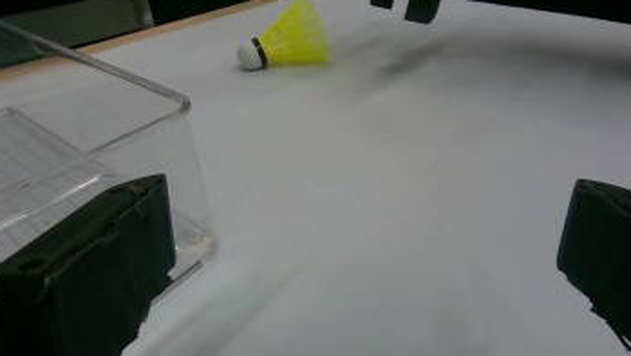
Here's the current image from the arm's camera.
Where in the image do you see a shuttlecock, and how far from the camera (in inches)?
(284, 40), 14.8in
